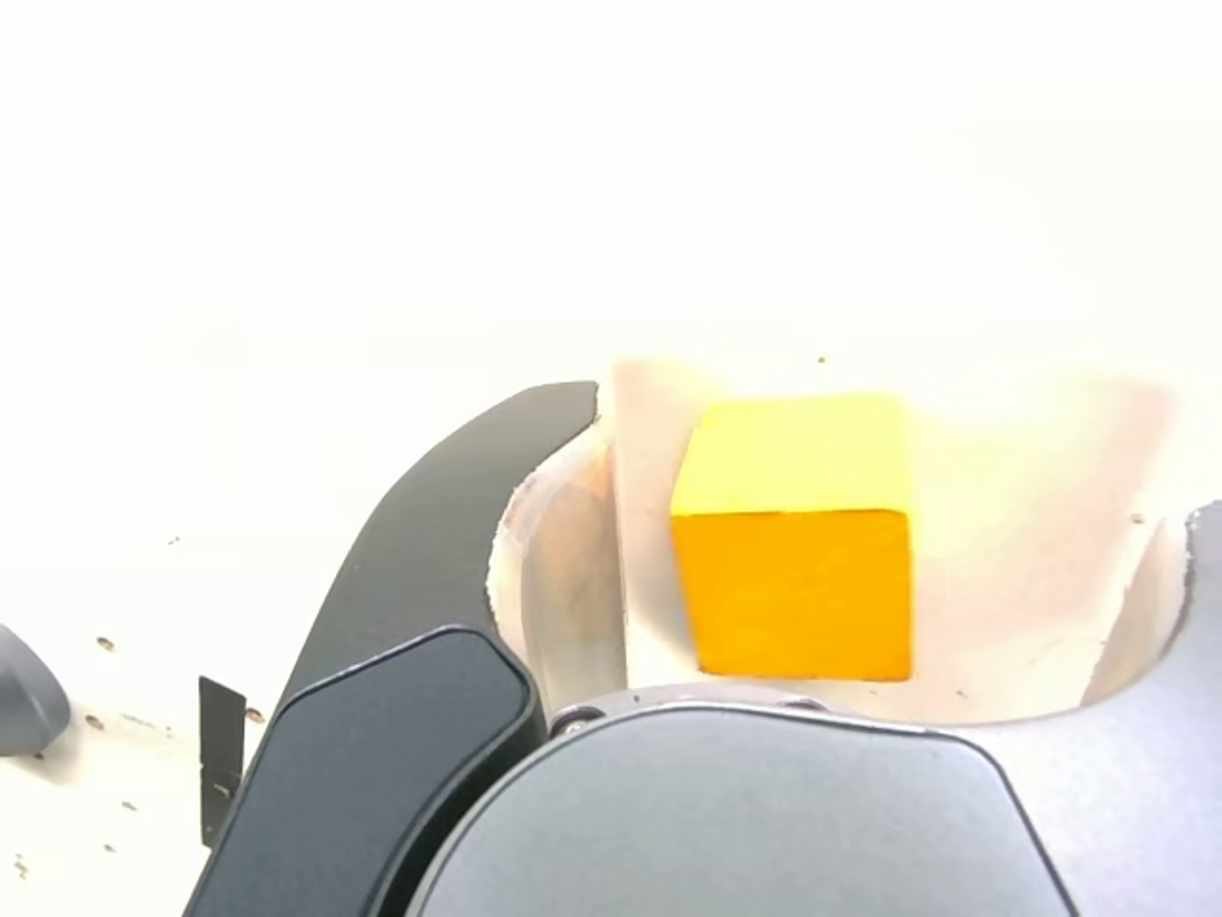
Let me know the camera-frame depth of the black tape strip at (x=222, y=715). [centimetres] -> 29.2 centimeters
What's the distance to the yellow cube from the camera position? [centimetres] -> 12.3 centimeters
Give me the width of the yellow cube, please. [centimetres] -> 3.9 centimeters
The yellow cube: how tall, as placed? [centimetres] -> 4.2 centimeters
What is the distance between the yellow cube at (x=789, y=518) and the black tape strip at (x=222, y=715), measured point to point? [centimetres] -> 26.4 centimeters
